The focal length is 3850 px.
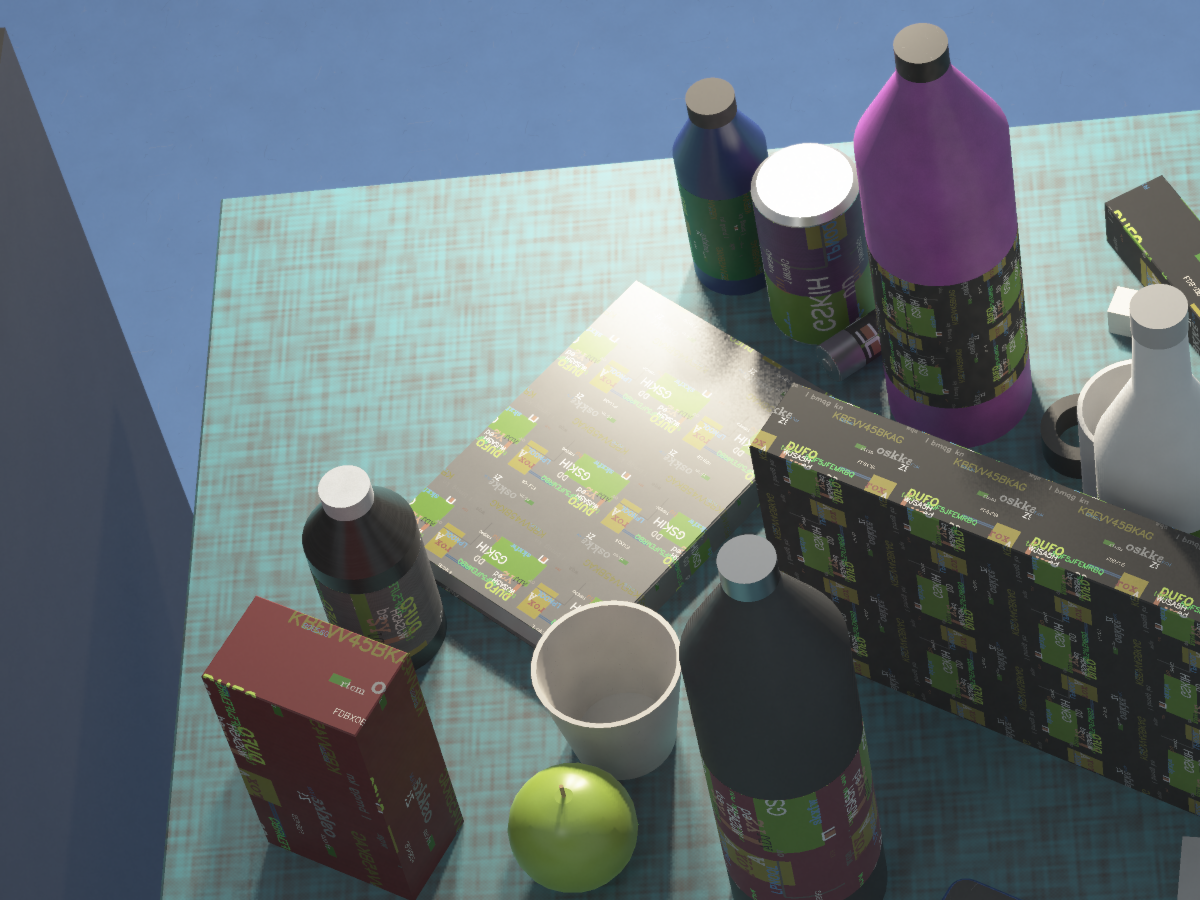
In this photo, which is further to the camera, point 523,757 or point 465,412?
point 465,412

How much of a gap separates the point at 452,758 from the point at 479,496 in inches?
6.77

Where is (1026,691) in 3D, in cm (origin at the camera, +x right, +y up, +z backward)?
(23.7, -13.4, -214.2)

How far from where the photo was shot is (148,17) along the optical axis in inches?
153.17

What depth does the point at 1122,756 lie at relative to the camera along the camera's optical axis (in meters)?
2.139

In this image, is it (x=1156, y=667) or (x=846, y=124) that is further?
(x=846, y=124)

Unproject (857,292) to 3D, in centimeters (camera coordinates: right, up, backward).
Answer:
(15.7, 9.6, -235.4)

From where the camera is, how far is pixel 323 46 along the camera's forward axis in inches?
150.81

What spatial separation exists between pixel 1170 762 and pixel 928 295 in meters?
0.303

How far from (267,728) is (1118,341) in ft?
1.974

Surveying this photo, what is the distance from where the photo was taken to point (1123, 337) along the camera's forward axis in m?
2.355

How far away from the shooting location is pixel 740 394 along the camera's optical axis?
2.339 m

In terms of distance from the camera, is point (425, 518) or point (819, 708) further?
point (425, 518)

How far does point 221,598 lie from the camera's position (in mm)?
2334

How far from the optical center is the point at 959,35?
3.717m

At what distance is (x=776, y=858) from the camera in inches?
80.96

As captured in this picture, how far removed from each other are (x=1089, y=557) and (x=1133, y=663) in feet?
0.234
